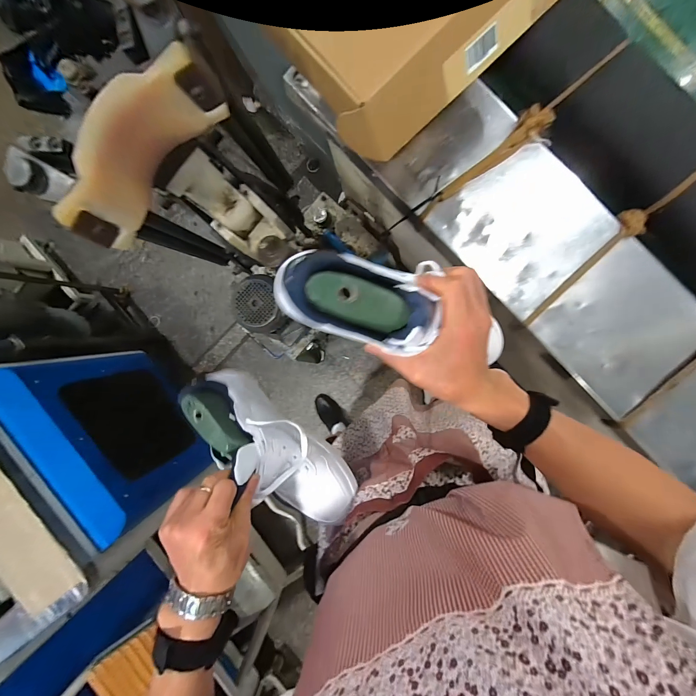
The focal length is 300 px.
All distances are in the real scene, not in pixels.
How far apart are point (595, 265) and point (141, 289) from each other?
1.599 meters

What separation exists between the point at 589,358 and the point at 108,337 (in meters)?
1.725

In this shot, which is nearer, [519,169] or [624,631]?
[624,631]

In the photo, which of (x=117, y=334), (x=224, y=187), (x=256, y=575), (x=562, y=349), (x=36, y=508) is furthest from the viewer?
(x=117, y=334)

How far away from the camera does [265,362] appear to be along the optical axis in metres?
1.321

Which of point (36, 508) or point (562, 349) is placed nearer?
point (562, 349)

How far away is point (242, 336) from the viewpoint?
1.334m

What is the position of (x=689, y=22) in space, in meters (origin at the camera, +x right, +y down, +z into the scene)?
(0.719, -0.684, 0.639)

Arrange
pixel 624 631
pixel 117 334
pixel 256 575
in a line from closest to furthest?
pixel 624 631
pixel 256 575
pixel 117 334

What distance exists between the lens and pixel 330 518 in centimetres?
42.5

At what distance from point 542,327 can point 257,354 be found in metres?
1.077

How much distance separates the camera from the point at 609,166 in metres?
0.538

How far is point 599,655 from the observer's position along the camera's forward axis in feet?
0.463

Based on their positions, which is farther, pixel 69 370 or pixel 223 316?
pixel 223 316

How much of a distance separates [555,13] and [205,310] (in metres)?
1.369

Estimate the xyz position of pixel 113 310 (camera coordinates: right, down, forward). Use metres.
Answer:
(-1.041, -0.167, 1.351)

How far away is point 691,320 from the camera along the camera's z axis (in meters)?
0.527

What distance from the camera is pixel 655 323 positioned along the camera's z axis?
535 millimetres

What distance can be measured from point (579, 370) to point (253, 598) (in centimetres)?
135.8

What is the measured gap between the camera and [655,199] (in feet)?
1.663

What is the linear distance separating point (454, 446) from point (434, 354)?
0.706ft

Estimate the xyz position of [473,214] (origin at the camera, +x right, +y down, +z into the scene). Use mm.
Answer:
(232, -246, 560)

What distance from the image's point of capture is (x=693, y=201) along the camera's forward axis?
20.24 inches
